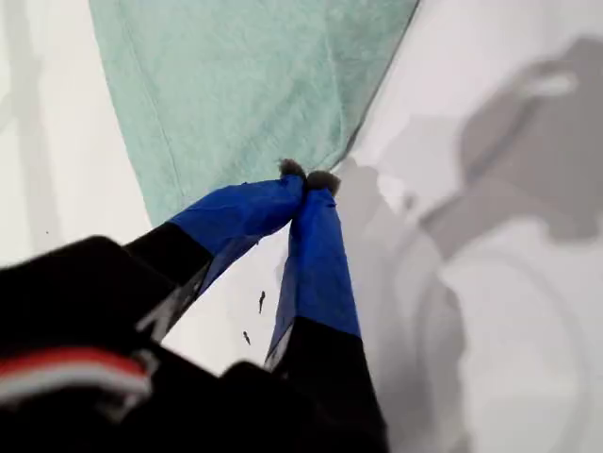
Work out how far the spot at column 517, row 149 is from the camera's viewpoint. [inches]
The spot at column 517, row 149 sits about 6.2 inches away.

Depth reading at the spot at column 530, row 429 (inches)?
Around 6.1 inches.

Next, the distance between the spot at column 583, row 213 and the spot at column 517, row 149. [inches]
It comes to 1.1 inches.

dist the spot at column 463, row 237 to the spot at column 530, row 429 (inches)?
They're about 2.6 inches apart.

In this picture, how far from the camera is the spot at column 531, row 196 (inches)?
About 6.1 inches from the camera.

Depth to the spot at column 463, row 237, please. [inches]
It's about 6.6 inches away.

